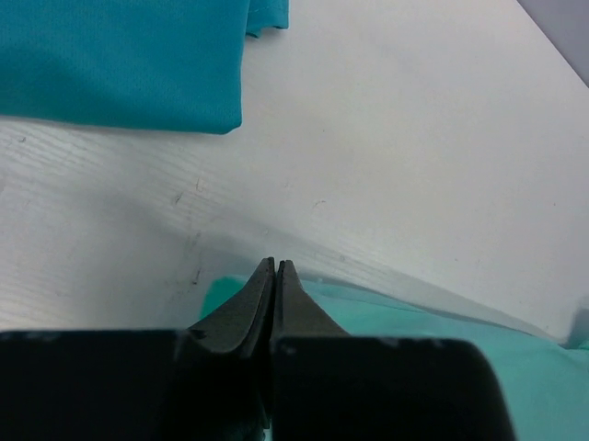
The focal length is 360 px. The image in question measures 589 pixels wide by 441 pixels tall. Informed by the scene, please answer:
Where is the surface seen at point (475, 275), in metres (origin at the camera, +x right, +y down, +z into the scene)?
(0.145, 0.040, 0.286)

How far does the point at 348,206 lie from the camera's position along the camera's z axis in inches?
8.99

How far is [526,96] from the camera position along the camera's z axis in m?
0.293

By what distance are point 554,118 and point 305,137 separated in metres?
0.246

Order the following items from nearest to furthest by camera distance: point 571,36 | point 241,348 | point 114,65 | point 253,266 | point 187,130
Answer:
point 241,348 → point 114,65 → point 187,130 → point 253,266 → point 571,36

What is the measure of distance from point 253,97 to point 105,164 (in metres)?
0.083

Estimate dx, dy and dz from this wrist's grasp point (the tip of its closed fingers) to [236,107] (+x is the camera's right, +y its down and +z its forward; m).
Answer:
(-0.019, -0.066, 0.002)

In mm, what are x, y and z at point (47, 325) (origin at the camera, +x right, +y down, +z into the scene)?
(-113, 47, 164)

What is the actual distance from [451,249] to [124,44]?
245mm

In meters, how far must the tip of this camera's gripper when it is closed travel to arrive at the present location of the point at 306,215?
0.072

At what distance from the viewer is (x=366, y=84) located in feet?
0.742

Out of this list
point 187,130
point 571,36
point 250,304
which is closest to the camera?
point 250,304

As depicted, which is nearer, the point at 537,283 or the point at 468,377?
the point at 468,377

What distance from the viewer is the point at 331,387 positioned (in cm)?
3.0

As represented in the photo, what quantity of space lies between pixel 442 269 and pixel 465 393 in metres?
0.260

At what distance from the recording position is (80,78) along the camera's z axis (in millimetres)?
130

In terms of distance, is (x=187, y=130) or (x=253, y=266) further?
(x=253, y=266)

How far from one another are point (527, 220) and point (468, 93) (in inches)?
4.97

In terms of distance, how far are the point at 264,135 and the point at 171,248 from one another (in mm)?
79

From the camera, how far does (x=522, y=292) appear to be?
315 mm

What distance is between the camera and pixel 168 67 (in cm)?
14.0

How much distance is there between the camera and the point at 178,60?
142mm

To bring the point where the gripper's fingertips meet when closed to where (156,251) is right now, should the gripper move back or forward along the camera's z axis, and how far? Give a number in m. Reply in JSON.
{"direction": "forward", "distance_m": 0.032}

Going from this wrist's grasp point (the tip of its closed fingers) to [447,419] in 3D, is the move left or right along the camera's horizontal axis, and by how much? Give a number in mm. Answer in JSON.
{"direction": "right", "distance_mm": 17}

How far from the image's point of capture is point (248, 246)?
202mm

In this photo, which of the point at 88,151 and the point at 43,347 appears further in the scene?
the point at 88,151

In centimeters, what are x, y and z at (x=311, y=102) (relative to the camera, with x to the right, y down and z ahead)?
(1.1, -7.1, 21.1)
